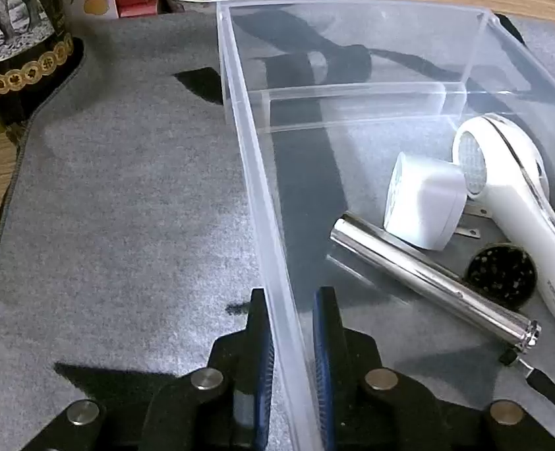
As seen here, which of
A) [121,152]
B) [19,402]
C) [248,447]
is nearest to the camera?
[248,447]

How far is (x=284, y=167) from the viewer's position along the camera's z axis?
21.7 cm

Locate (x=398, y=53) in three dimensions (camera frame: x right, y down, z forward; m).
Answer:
(0.070, -0.100, 0.213)

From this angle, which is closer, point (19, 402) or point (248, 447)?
point (248, 447)

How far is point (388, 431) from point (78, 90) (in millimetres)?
251

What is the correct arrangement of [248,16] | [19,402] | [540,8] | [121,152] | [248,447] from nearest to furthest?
[248,447], [19,402], [248,16], [121,152], [540,8]

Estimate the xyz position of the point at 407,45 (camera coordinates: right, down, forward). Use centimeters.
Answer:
(7.4, -10.3, 20.9)

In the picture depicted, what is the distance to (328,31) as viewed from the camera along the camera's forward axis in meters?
0.20

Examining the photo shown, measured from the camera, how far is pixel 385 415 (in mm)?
72

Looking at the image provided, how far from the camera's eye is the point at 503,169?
171 millimetres

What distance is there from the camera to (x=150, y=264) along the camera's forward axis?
0.18 metres

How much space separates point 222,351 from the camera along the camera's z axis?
91mm

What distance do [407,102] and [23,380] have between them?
0.27 metres

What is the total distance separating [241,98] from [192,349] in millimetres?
100

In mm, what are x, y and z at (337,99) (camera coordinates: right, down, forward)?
(36, -76, 236)

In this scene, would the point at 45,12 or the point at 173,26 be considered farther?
the point at 173,26

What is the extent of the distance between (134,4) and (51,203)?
16.1 centimetres

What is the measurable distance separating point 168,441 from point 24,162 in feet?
0.68

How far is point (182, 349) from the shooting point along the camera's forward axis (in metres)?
0.16

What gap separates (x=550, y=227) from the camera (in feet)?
0.51

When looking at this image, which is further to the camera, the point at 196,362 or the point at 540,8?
the point at 540,8

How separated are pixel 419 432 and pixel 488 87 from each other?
22.0 centimetres

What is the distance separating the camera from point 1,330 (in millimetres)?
157
